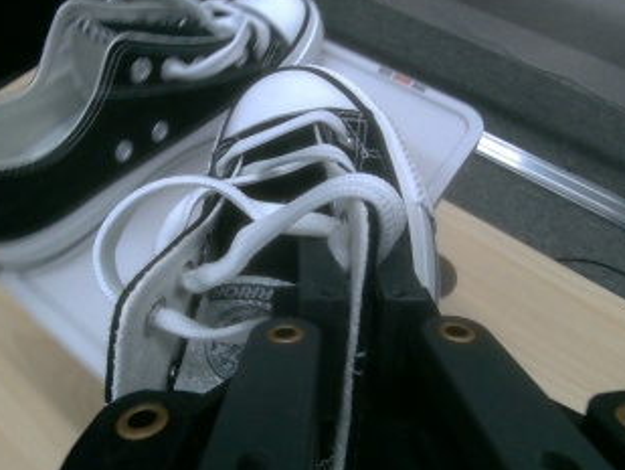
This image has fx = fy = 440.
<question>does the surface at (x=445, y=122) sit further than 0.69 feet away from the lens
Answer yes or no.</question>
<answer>yes</answer>
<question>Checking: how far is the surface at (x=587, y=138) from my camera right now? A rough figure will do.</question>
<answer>5 feet</answer>
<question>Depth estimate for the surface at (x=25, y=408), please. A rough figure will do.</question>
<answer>1 foot</answer>
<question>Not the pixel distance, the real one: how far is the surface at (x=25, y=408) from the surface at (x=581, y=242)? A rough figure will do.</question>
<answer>4 feet</answer>
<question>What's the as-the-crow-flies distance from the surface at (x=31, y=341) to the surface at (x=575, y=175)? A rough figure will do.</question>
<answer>5 feet</answer>
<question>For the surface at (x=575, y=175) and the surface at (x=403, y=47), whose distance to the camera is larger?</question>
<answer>the surface at (x=403, y=47)</answer>
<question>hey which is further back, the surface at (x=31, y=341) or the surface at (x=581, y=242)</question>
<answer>the surface at (x=581, y=242)</answer>
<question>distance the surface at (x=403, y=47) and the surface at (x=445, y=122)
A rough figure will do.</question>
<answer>5 feet</answer>
